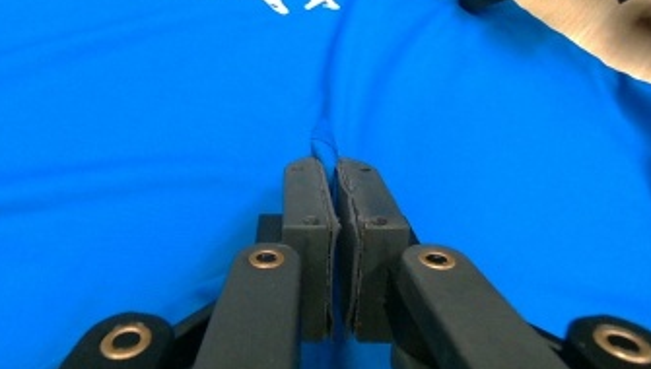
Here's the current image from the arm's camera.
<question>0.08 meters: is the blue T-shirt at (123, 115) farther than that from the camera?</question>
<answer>yes</answer>
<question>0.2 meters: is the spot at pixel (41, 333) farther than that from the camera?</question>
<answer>no</answer>
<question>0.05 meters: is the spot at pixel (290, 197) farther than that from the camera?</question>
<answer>yes</answer>
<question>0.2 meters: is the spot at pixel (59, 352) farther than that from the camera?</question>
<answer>no</answer>
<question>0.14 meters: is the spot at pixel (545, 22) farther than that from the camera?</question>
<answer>yes</answer>
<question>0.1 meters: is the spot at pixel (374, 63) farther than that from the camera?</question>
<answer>yes</answer>
